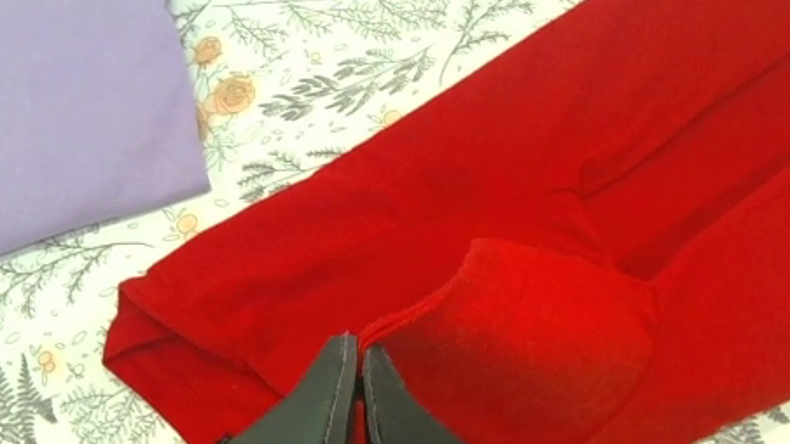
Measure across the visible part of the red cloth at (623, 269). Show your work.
True size ~ 22.8 cm
Edges: (493, 64), (721, 424)
Apparent size = sqrt((721 - 493)**2 + (424 - 64)**2) = 426 px
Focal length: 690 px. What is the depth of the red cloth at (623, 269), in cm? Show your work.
Depth = focal length * true size / apparent size = 690 * 22.8 / 426 = 36.9 cm
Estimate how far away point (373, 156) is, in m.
0.394
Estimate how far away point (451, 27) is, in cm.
41.6
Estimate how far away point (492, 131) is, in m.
0.387
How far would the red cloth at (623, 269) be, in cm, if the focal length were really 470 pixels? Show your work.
Depth = focal length * true size / apparent size = 470 * 22.8 / 426 = 25.2 cm
